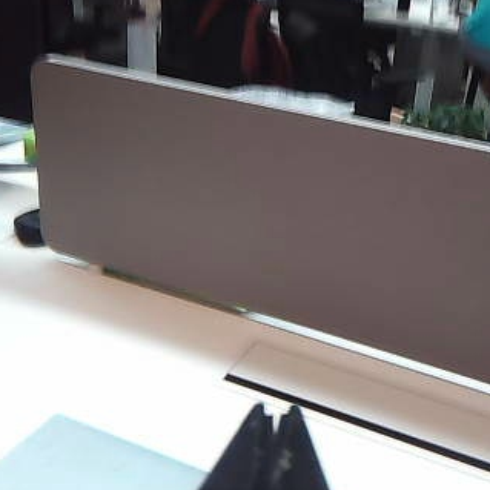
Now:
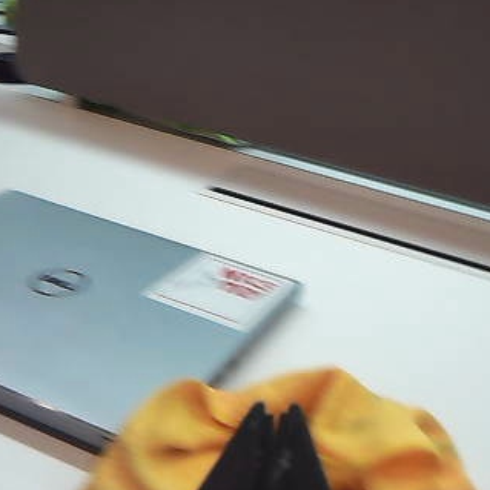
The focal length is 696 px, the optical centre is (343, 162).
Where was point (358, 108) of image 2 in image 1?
[353, 292]
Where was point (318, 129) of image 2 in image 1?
[319, 306]
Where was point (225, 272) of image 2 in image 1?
out of view
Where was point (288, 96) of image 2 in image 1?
[290, 278]
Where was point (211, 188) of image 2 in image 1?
[224, 376]
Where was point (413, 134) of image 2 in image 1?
[403, 316]
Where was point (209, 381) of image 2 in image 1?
out of view
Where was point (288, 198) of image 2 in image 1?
[294, 383]
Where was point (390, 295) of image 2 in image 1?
out of view
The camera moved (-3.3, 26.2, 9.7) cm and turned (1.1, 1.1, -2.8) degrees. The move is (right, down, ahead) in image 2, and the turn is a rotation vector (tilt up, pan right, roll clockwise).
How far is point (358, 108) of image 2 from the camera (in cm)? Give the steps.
Same point in image 1: (353, 292)
Lens distortion: small
Corrected for the turn = (353, 292) rotated by (-1.1, -1.1, 2.8) degrees = (333, 306)
Parallax in y = 306 − 108 = 198 px
Pixels from centre = 306 − 162 = 144 px
Depth = (focal length × move down − pixels from centre × move ahead) / parallax = (696 × 26.2 − 144 × 9.7) / 198 = (18235.2 − 1396.8) / 198 = 16838.4 / 198 = 85.0 cm
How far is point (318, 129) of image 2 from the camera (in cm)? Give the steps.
Same point in image 1: (319, 306)
Lens distortion: small
Corrected for the turn = (319, 306) rotated by (-1.1, -1.1, 2.8) degrees = (298, 318)
Parallax in y = 318 − 129 = 189 px
Pixels from centre = 318 − 162 = 156 px
Depth = (focal length × move down − pixels from centre × move ahead) / parallax = (696 × 26.2 − 156 × 9.7) / 189 = (18235.2 − 1513.2) / 189 = 16722 / 189 = 88.5 cm
